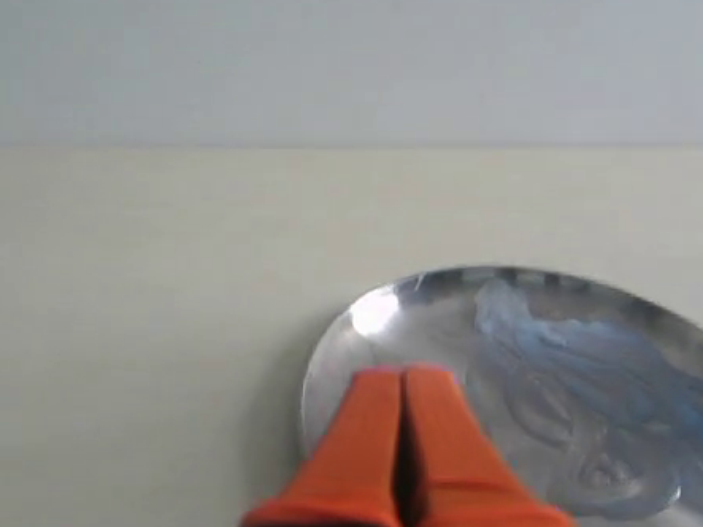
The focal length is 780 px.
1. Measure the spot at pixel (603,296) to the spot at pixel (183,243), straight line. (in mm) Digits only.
276
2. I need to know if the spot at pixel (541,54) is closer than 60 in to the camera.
yep
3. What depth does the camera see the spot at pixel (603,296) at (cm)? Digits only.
46.9
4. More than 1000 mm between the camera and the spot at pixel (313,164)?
nope
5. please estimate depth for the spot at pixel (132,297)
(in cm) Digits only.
48.2
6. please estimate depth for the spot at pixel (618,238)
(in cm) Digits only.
55.7
